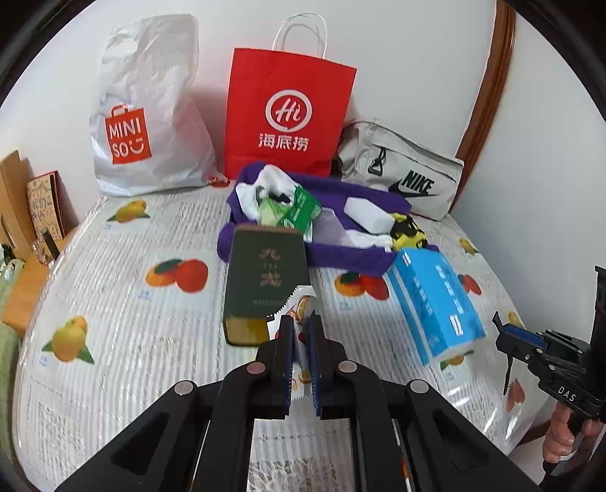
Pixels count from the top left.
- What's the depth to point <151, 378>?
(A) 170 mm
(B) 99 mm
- A
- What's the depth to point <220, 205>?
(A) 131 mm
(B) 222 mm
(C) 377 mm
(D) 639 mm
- C
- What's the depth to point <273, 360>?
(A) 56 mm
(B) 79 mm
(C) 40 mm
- B
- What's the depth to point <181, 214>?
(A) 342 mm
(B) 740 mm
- A
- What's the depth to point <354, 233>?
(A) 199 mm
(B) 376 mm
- B
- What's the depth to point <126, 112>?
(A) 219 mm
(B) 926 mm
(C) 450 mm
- A
